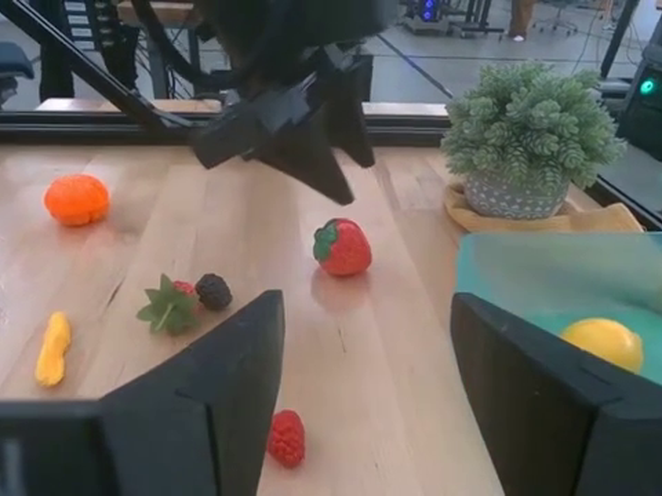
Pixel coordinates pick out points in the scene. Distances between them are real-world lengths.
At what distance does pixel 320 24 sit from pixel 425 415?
0.778ft

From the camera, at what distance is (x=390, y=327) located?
1.056 feet

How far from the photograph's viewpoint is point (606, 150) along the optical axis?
1.208 ft

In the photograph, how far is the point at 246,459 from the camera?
82 millimetres

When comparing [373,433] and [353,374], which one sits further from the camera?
[353,374]

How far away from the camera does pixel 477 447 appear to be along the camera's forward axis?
249 mm

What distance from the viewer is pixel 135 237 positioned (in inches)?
15.54

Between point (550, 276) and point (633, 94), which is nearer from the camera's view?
point (550, 276)

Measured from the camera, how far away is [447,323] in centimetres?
33.0

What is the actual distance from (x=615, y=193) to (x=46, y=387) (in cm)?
53.4

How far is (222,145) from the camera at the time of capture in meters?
0.24

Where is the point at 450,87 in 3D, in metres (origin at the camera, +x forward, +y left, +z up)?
(3.615, -0.967, 1.304)

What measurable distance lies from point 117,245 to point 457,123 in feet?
1.06

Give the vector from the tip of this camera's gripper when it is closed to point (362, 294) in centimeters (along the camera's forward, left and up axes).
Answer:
(24.1, -1.5, -1.8)

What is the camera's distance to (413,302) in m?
0.35

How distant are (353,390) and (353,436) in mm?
31

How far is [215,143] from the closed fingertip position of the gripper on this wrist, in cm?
16.7

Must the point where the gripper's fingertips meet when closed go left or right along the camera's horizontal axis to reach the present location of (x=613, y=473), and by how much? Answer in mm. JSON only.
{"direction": "right", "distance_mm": 27}

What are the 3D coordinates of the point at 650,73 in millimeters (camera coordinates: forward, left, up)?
(3139, -2252, 1231)

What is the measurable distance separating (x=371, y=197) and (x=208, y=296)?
229 millimetres

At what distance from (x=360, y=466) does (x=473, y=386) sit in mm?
167

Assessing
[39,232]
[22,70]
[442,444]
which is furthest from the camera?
[22,70]

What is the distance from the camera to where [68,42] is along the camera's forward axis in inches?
19.20

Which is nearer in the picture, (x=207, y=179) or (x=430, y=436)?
(x=430, y=436)

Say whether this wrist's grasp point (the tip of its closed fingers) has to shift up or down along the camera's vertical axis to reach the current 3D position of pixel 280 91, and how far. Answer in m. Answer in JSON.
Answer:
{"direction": "up", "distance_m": 0.101}

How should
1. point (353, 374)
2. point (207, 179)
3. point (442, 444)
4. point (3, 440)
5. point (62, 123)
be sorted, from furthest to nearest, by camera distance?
point (62, 123) → point (207, 179) → point (353, 374) → point (442, 444) → point (3, 440)

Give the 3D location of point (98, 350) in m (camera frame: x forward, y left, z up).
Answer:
(0.287, 0.151, -0.067)
